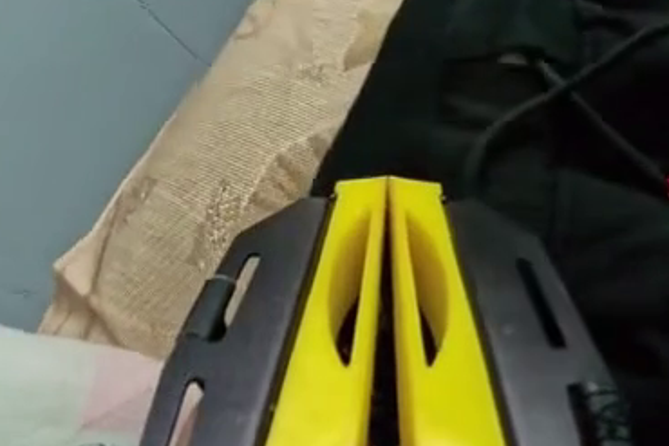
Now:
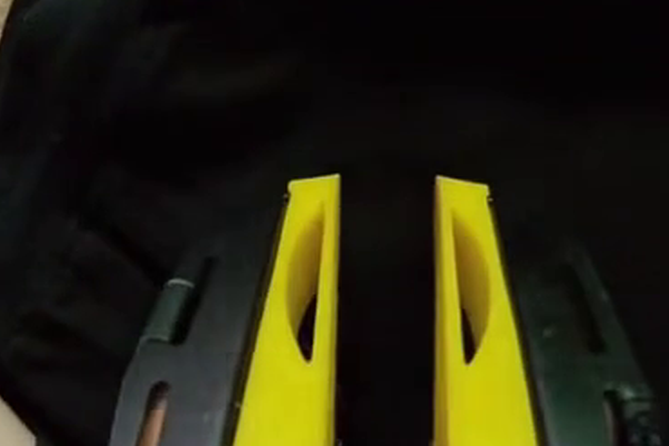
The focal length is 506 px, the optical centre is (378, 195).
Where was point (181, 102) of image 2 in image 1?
hidden
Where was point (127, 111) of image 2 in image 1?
hidden
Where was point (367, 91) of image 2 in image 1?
out of view
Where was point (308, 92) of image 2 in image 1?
out of view
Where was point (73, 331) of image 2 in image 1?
out of view
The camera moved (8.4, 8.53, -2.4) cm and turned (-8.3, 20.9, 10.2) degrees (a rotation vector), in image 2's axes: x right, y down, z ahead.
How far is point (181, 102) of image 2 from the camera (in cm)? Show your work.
In image 1: hidden, so can't triangulate
Depth ≈ 18.8 cm
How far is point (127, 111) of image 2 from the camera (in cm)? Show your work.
In image 1: hidden, so can't triangulate
Depth ≈ 18.4 cm
